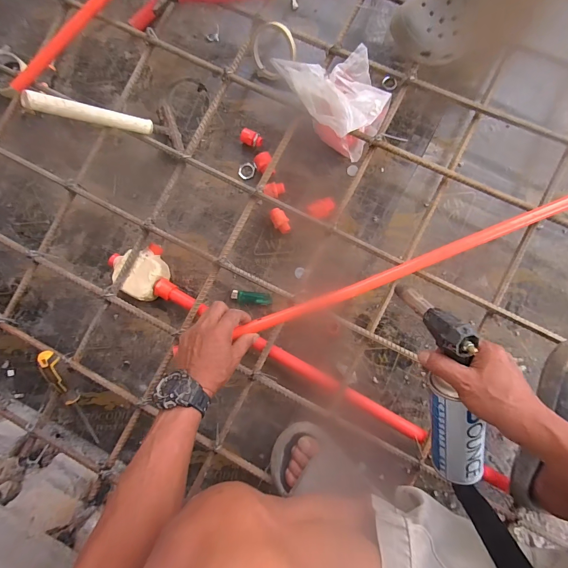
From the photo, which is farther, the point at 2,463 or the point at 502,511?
the point at 2,463

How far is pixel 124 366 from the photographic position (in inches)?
25.69

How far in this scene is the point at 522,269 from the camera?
62.4 cm

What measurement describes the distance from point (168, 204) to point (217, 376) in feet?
1.281

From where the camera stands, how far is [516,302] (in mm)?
623

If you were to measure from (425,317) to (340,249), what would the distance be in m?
0.242

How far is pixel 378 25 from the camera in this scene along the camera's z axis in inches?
26.34

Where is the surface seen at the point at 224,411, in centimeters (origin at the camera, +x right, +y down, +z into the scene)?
(-11.7, 24.9, 64.4)

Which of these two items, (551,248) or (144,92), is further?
(144,92)

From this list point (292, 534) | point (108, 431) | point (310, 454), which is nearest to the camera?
point (292, 534)

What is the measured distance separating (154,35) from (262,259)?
0.477 m

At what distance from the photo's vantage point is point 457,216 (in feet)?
2.079

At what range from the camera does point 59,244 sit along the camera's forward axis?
666 millimetres

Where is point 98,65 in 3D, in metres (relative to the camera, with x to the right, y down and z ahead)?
(-0.400, -0.470, 0.701)

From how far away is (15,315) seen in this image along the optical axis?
65.6 centimetres

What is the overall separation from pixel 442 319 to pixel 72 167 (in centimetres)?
74.5

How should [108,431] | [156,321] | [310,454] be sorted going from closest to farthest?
[310,454]
[156,321]
[108,431]

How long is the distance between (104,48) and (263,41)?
344mm

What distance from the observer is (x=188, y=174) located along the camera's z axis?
2.186 ft

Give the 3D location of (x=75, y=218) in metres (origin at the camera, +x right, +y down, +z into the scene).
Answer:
(-0.432, -0.137, 0.674)

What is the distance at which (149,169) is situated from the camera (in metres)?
0.669

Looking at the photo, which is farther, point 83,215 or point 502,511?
point 83,215

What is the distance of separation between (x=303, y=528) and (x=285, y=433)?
32.4 centimetres
